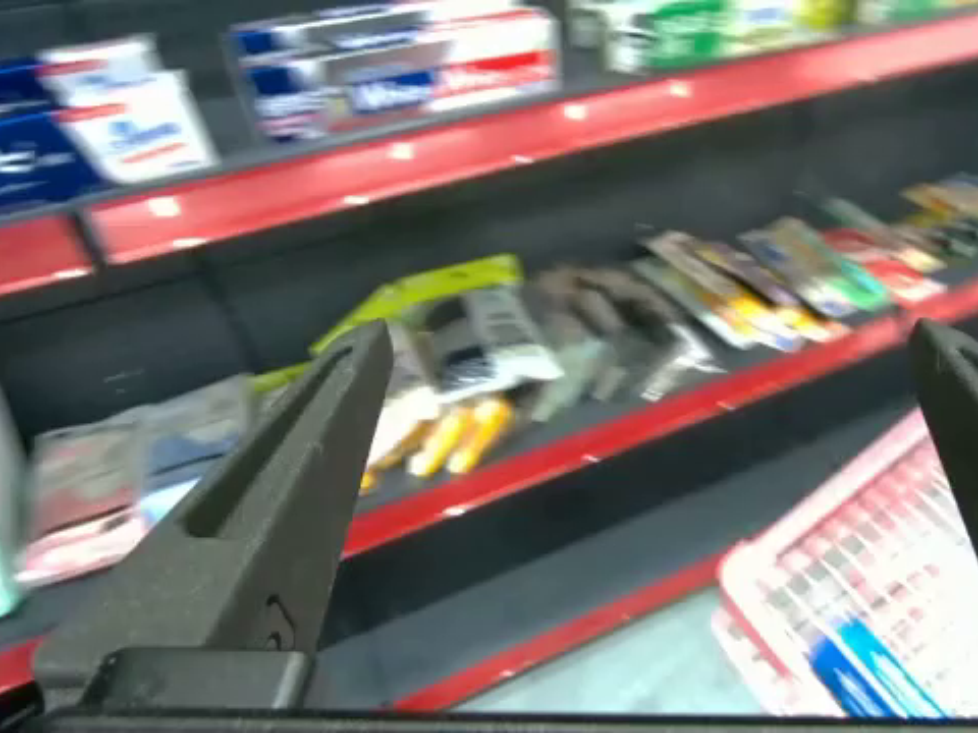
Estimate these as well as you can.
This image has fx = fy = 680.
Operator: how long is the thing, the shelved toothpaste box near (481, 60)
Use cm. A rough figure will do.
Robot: Roughly 23 cm
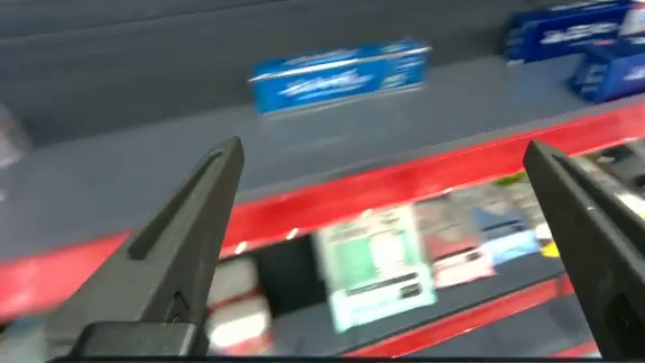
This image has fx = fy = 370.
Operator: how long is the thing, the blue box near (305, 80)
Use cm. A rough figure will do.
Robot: Roughly 19 cm
